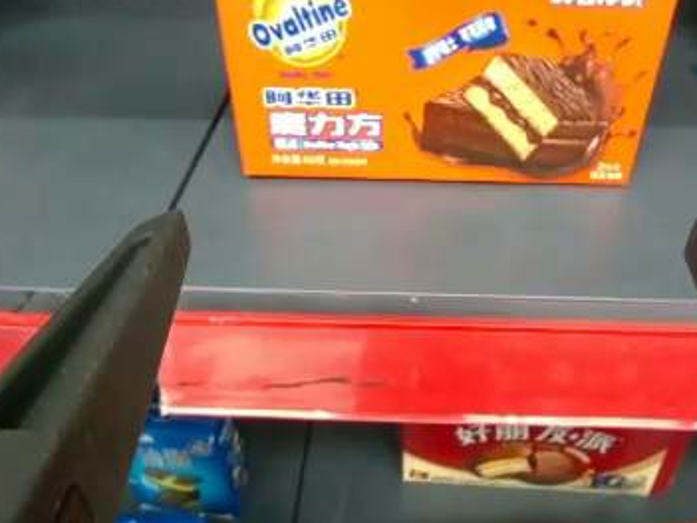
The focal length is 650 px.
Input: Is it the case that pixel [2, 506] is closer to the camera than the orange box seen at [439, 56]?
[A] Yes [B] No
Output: A
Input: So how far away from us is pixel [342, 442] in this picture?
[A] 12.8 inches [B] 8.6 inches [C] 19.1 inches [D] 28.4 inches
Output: D
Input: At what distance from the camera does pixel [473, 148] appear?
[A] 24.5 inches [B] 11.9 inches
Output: B
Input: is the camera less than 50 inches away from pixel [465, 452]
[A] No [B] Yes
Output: B
